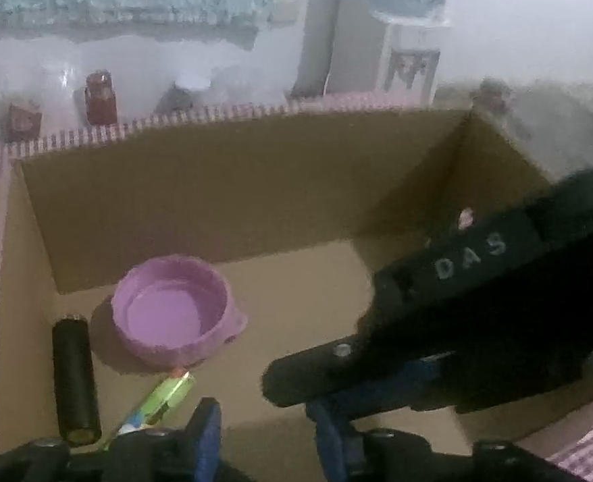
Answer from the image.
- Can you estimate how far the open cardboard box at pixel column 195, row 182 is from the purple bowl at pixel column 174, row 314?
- about 8.4 cm
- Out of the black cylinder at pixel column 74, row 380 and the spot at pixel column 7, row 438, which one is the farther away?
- the black cylinder at pixel column 74, row 380
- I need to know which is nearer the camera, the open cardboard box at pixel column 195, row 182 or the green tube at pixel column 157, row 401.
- the green tube
